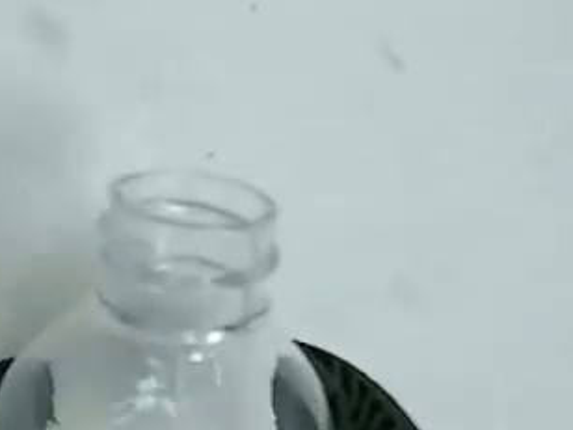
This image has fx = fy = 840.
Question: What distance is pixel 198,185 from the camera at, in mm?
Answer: Its depth is about 135mm.

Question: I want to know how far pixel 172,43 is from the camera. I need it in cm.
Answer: Close to 13.1cm.

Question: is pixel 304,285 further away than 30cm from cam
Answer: No

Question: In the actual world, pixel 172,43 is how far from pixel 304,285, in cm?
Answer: 4.7cm

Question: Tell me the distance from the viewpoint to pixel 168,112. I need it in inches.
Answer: It's roughly 5.2in from the lens.

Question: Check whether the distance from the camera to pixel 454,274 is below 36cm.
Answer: Yes

